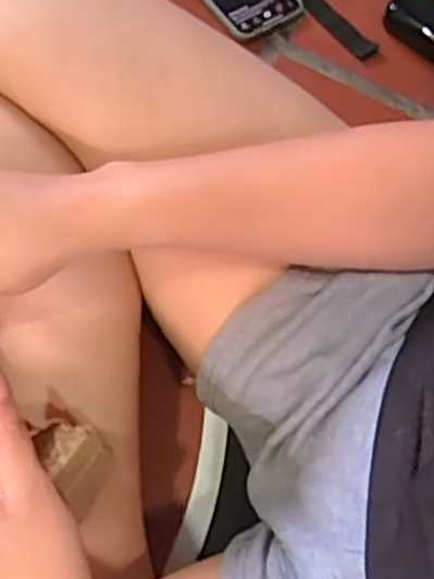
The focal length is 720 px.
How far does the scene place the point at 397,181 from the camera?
1.180 ft

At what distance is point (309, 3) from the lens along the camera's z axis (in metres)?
0.67

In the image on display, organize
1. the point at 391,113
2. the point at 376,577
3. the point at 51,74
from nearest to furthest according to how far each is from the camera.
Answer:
the point at 376,577 < the point at 51,74 < the point at 391,113

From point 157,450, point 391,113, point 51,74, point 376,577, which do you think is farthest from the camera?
point 391,113

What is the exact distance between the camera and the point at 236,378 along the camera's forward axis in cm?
43.2

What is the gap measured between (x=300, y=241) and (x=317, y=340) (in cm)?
6.2

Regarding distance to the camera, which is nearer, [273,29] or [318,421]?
[318,421]

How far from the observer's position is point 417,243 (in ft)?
1.22

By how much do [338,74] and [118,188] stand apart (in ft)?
1.18

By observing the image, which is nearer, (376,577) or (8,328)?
(376,577)

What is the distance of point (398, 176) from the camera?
360 mm

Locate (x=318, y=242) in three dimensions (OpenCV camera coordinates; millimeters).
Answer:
(53, -25, 378)

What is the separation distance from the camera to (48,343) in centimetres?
41.9

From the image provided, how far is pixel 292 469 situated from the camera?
1.418 feet

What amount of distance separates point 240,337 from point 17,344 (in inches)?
5.08

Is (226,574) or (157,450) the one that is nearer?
(226,574)

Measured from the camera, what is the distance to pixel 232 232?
1.223 ft

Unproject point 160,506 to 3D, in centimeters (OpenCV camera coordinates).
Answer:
(-3.8, 14.1, 50.9)

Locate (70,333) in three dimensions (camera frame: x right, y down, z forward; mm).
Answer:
(-84, 24, 420)

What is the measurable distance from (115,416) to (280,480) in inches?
3.99

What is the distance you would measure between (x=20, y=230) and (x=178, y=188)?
0.08m

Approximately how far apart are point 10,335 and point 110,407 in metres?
0.07

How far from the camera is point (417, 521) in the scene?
30.2 cm
